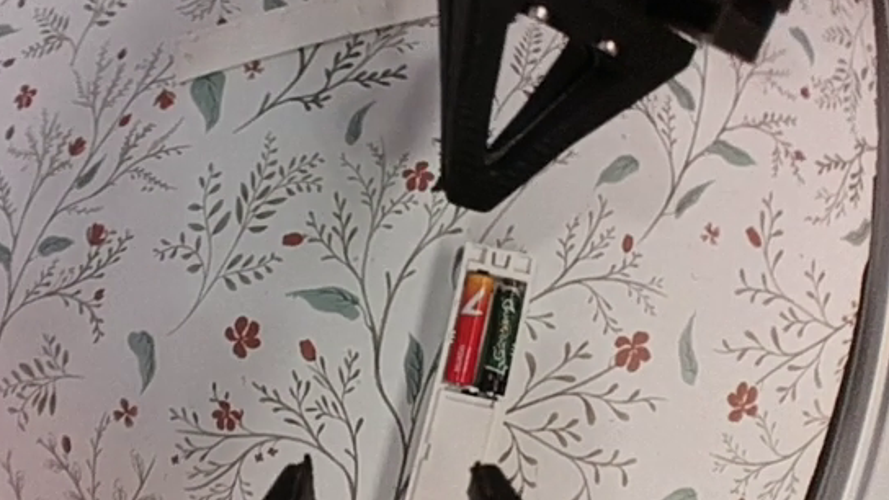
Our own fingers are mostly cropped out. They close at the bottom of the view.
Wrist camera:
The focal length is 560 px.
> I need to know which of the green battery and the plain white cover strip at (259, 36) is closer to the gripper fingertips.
The green battery
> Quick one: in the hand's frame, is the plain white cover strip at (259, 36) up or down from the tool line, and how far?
Up 47 mm
